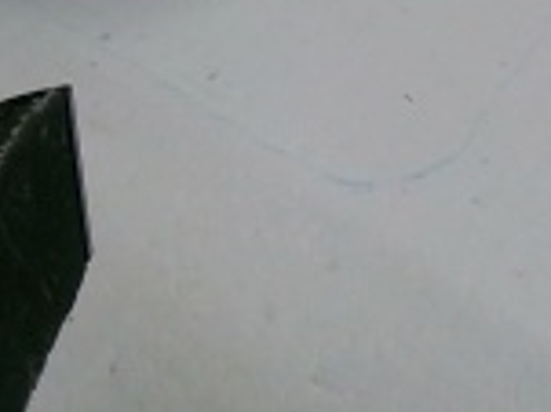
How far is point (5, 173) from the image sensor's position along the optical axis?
87 mm

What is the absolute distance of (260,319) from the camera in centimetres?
19.4

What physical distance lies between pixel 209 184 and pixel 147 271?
32 mm

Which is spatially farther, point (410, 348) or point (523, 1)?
point (523, 1)

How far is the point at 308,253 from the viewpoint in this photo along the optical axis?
206 millimetres

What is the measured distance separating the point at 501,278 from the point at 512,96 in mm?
71

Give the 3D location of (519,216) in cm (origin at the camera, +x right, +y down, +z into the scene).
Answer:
(6.8, 0.3, 21.9)

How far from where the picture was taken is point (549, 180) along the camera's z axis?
22.8cm

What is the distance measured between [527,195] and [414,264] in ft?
0.144

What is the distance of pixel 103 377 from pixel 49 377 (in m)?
0.012

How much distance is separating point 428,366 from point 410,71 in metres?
0.104

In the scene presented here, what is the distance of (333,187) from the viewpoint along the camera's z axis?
0.221 metres

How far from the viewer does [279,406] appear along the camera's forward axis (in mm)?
180

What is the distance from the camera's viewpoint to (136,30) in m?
0.254

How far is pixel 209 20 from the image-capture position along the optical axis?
26.0 cm

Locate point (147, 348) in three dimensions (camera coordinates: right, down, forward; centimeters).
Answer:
(-2.9, 3.3, 18.7)

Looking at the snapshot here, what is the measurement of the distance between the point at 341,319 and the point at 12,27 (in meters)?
0.141

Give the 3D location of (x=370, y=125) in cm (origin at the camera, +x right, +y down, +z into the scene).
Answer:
(2.9, -2.4, 23.6)

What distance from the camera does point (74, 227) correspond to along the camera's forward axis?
10.9 cm
